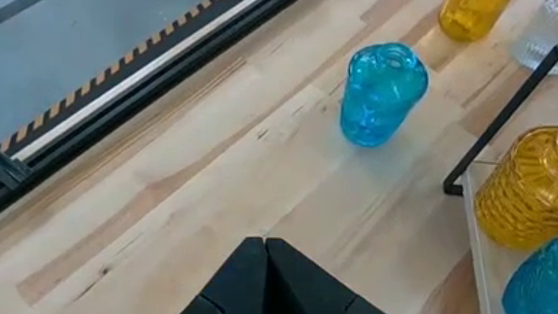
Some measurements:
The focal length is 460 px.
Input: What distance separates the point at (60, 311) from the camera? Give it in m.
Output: The point at (60, 311) is at a depth of 0.357 meters.
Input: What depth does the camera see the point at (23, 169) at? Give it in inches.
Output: Looking through the camera, the point at (23, 169) is about 15.4 inches away.
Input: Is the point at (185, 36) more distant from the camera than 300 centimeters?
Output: no
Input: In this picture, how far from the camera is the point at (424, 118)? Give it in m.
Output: Looking through the camera, the point at (424, 118) is about 0.497 meters away.
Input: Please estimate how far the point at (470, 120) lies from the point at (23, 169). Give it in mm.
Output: The point at (470, 120) and the point at (23, 169) are 442 millimeters apart.
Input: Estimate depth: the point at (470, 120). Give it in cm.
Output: The camera sees the point at (470, 120) at a depth of 50.1 centimeters.
